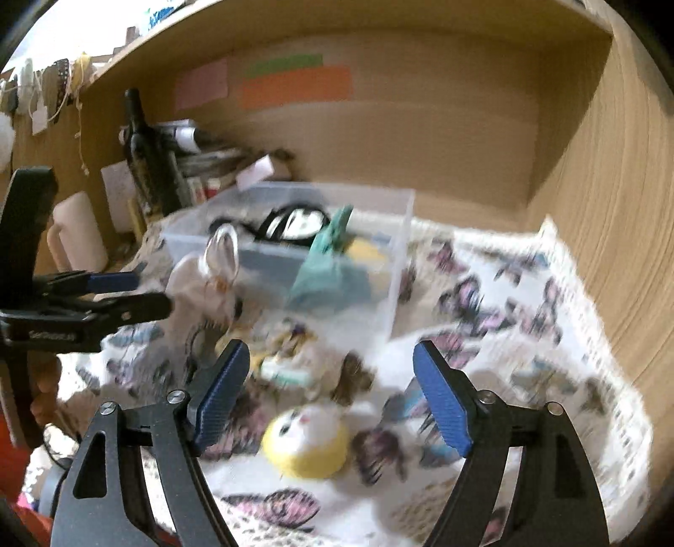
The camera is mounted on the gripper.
Input: For the teal cloth at 333,265 and the dark bottle at 143,143, whose distance to the camera is larger?
Output: The dark bottle is further.
Input: The dark bottle at 143,143 to the teal cloth at 333,265, how far?
Output: Just about 37.0 cm.
Input: how much behind the white cloth bag at 198,286 is the spot at pixel 500,224
Output: Something like 19.7 cm.
Input: Tell me how far into the scene the yellow sponge at 367,250 sits, measured from the camera.
Output: The camera is 23.3 cm from the yellow sponge at 367,250.
Input: Of the spot at pixel 356,460 and the spot at pixel 230,186, which has the smaller depth?
Output: That's the spot at pixel 356,460.
Input: Compare the spot at pixel 142,255 with the yellow-and-white plush toy at 312,442: which one is closer to the camera?
Output: Should be the yellow-and-white plush toy at 312,442.
Input: Where along the depth axis is the spot at pixel 469,290, counting from the camera?
Output: The spot at pixel 469,290 sits about 24.5 cm away.
Input: Is the spot at pixel 222,401 farther from the camera than the spot at pixel 395,291? (yes/no)
Output: No
